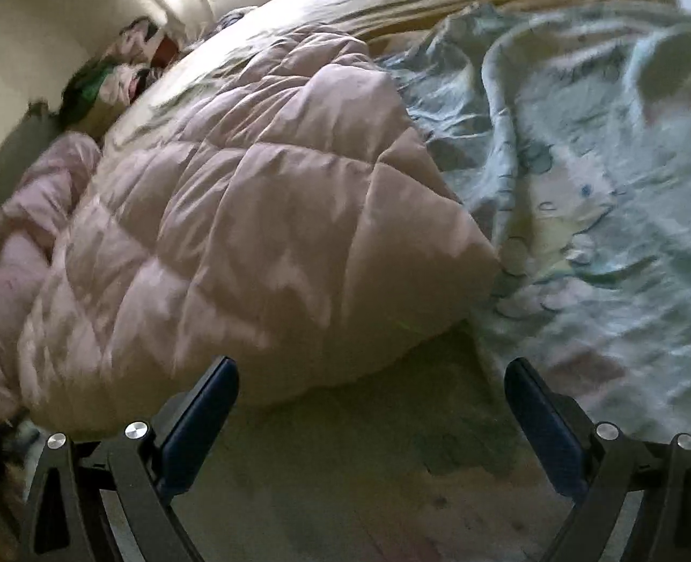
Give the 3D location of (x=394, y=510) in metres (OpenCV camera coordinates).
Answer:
(0.019, 0.102, 0.119)

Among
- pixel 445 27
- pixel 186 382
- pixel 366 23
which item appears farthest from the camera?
pixel 366 23

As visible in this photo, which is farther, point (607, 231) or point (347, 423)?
point (347, 423)

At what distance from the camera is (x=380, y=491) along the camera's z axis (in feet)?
0.41

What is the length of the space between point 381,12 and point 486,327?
431 millimetres

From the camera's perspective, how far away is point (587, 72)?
15.1cm

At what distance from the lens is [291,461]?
5.88 inches

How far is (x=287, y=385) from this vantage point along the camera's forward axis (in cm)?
13.3

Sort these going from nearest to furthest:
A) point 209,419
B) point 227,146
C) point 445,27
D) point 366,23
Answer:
1. point 209,419
2. point 227,146
3. point 445,27
4. point 366,23

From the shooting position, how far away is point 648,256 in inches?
3.79

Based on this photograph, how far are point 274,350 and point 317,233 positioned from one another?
0.05 meters

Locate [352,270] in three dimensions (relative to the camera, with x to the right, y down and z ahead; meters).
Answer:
(0.002, -0.003, 0.113)

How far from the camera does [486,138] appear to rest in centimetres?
16.1

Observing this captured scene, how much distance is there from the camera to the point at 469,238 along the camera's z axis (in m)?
0.10

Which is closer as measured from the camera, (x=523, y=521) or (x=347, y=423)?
(x=523, y=521)

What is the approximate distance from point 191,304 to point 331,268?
0.07m

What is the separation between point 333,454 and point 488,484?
0.07m

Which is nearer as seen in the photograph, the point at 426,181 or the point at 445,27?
the point at 426,181

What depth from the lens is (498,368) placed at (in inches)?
4.71

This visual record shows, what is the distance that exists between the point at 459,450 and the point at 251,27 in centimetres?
104.4

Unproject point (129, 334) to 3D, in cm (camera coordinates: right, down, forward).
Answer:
(-11.5, 2.9, 14.6)

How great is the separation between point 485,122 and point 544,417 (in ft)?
0.54

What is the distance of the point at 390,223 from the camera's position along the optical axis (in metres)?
0.11
